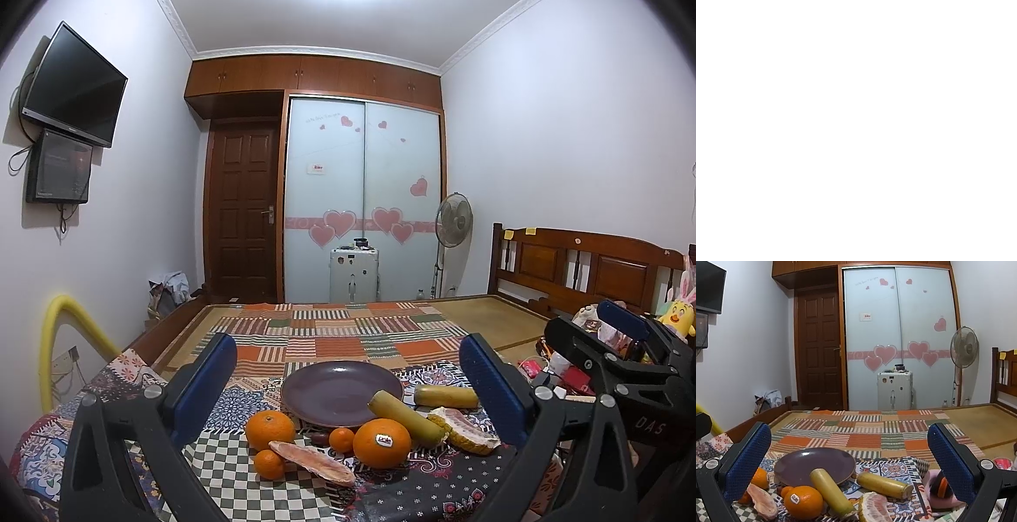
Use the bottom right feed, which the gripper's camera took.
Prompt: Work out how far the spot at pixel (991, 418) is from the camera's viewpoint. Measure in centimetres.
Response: 110.8 cm

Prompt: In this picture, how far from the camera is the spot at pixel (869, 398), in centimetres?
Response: 236.2 cm

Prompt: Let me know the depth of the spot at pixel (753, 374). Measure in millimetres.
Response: 1952 mm

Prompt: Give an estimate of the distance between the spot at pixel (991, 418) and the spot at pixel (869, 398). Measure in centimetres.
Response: 151.0 cm

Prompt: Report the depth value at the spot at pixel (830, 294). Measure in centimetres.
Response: 271.0 cm

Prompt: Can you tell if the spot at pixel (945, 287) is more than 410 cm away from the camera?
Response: no

